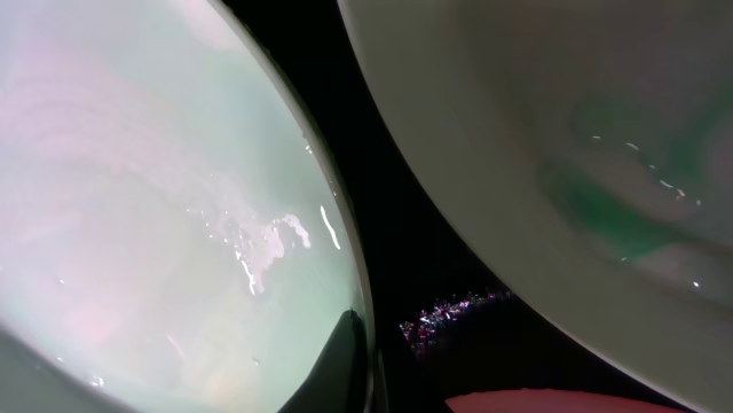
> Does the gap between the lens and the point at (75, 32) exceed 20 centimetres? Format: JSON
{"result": false}
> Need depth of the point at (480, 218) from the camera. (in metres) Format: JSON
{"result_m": 0.081}
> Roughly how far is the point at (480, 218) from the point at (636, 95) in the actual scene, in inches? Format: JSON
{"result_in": 1.4}
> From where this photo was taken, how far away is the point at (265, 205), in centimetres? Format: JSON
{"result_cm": 9.8}
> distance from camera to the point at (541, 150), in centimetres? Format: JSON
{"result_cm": 7.6}
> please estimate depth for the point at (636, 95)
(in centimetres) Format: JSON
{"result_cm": 6.8}
